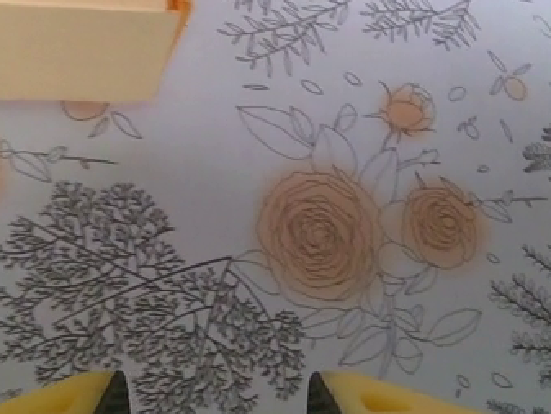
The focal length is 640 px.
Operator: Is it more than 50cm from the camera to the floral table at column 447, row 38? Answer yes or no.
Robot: No
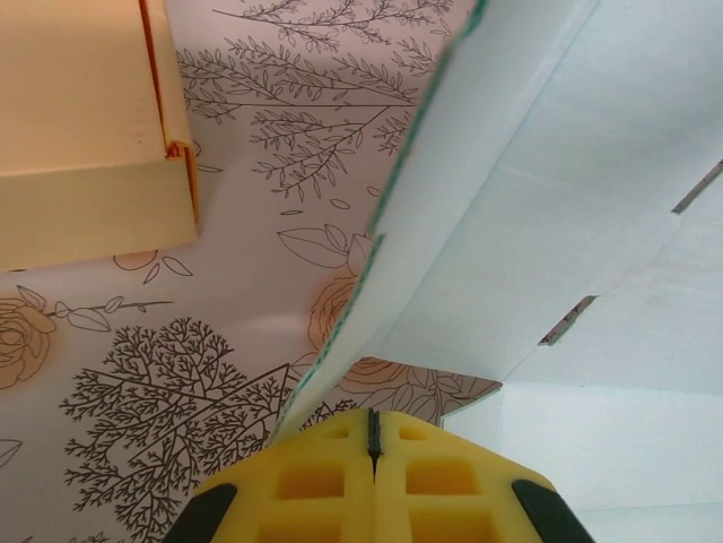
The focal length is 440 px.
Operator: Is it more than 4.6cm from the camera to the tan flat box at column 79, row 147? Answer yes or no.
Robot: Yes
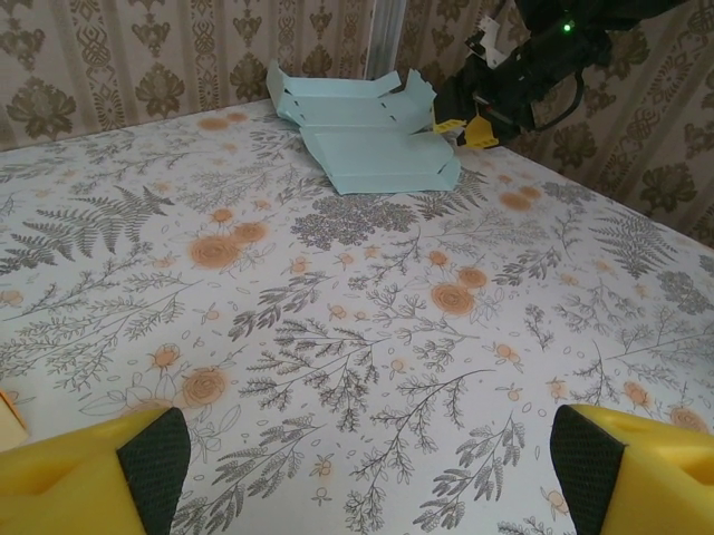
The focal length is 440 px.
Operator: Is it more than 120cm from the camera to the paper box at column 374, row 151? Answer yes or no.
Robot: No
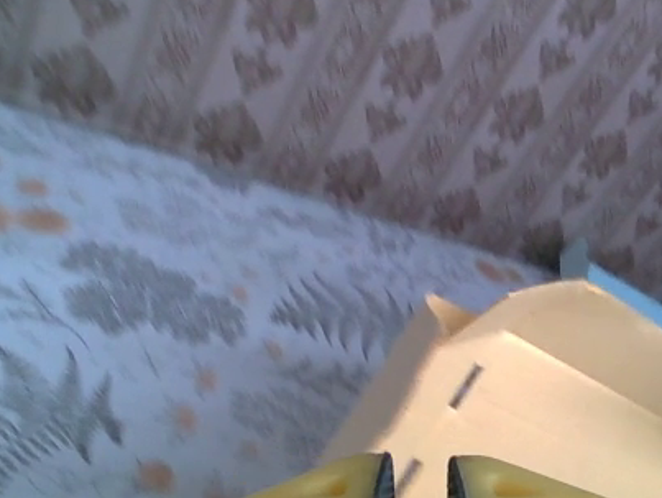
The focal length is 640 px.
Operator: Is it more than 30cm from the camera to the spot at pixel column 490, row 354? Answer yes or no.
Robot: No
